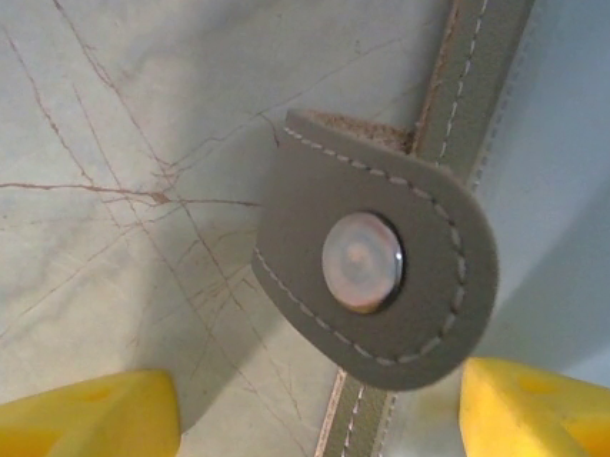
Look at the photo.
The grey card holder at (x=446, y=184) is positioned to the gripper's right.
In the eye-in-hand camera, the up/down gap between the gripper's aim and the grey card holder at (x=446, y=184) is 5 centimetres up.
